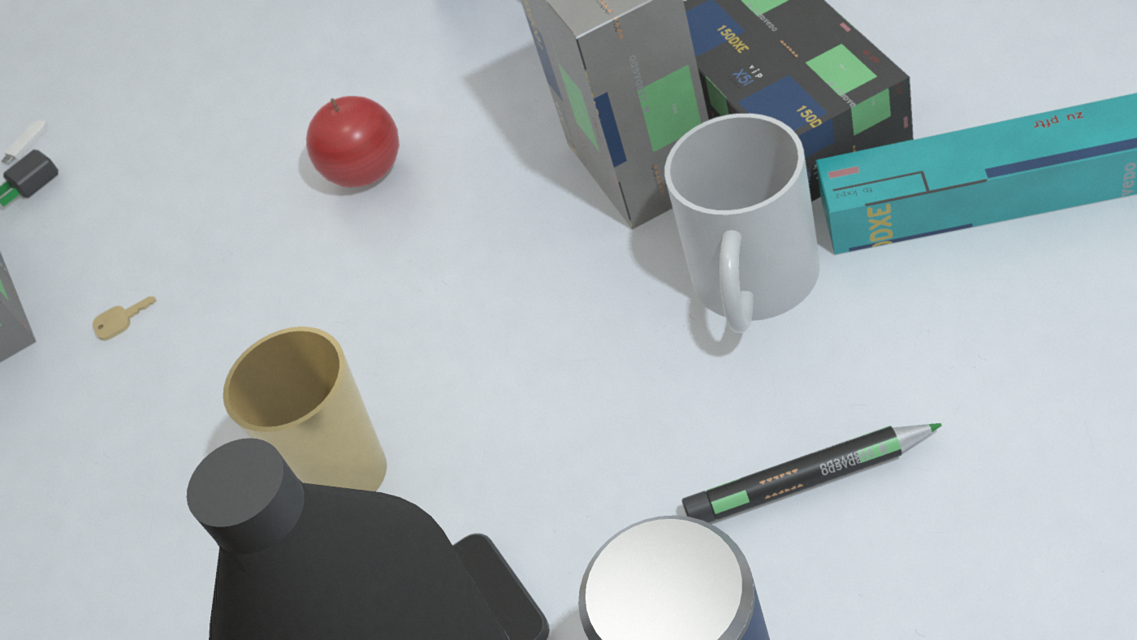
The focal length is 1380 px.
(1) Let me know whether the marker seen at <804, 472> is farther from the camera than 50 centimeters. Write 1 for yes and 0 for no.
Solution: 1
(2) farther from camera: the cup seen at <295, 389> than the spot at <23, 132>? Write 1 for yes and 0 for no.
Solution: 0
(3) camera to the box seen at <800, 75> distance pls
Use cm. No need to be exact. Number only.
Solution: 82
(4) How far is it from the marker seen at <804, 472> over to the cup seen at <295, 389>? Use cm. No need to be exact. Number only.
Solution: 28
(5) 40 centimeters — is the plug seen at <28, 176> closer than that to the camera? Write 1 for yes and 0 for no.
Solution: 0
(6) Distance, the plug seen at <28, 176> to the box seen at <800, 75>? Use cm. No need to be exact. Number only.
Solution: 56
